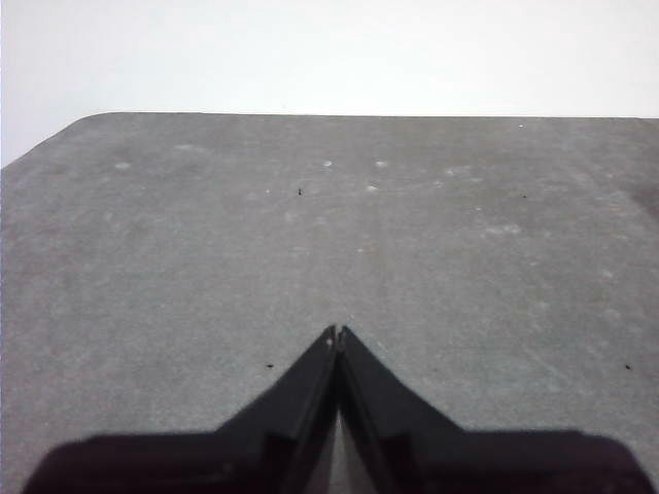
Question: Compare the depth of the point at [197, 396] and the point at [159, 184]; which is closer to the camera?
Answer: The point at [197, 396], I think.

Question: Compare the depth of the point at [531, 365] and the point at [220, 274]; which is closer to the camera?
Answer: The point at [531, 365], I think.

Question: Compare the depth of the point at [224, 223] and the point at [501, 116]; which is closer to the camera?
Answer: The point at [224, 223], I think.

